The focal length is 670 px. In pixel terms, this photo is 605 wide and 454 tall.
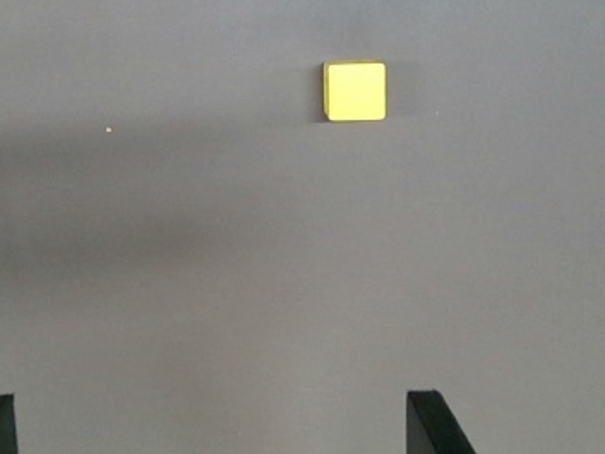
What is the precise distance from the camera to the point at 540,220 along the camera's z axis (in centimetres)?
66.9

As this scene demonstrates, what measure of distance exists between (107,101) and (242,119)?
5.06 inches

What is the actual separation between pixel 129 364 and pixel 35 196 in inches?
7.81

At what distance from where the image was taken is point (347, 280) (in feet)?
2.22

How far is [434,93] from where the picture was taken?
624 mm

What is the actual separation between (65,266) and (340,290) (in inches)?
10.83

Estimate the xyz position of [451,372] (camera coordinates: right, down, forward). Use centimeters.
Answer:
(15.3, 14.9, 71.5)

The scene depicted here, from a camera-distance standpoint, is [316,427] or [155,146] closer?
[155,146]

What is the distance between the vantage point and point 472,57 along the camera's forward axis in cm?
61.6

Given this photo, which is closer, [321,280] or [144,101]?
[144,101]

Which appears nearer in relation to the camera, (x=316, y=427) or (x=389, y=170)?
(x=389, y=170)

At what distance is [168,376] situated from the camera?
2.287 feet

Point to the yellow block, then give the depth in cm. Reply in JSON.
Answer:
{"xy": [355, 91], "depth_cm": 57.5}

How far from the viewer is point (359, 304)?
0.69 m

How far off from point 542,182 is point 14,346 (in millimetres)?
555

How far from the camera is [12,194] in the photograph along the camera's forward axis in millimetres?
628

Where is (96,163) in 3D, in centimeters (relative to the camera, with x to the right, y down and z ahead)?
(-19.8, -6.1, 62.3)

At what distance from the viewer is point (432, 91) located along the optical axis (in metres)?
0.62
